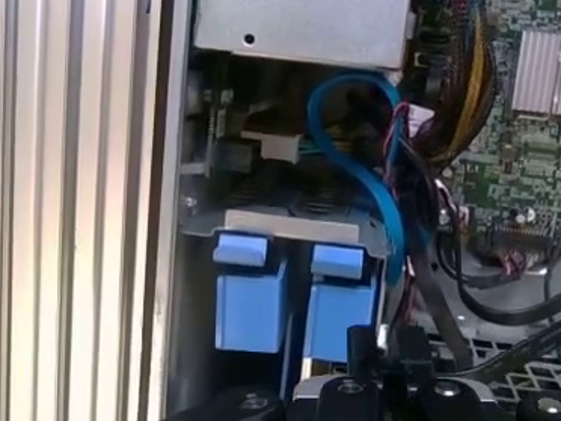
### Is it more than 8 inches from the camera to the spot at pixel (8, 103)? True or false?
true

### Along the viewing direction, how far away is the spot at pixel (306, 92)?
around 10.4 inches

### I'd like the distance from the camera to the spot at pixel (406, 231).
around 9.5 inches

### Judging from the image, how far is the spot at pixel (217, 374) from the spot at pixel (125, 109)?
around 6.7 inches

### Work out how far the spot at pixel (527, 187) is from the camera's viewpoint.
around 12.2 inches

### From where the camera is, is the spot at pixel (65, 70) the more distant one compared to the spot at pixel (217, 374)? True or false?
true

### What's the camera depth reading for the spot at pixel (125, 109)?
around 14.2 inches

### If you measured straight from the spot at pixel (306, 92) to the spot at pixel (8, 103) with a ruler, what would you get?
around 8.2 inches

